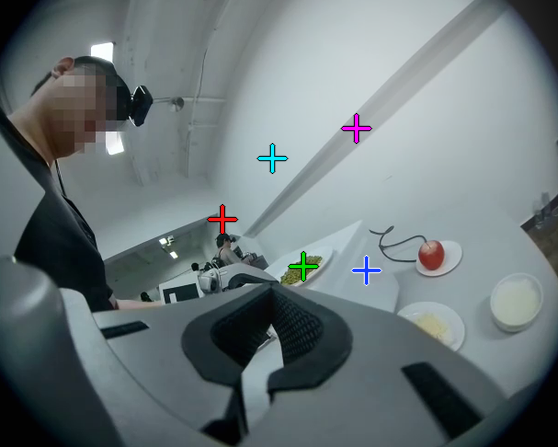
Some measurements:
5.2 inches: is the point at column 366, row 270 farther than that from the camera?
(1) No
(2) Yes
(2)
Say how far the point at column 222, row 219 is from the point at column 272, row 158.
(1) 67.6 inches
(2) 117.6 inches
(1)
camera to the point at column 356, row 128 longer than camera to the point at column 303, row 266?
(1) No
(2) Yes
(2)
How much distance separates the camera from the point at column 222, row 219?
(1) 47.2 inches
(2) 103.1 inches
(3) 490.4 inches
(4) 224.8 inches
(2)
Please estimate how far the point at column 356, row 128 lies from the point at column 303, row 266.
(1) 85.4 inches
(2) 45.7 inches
(2)
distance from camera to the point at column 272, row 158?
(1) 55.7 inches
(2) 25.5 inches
(1)
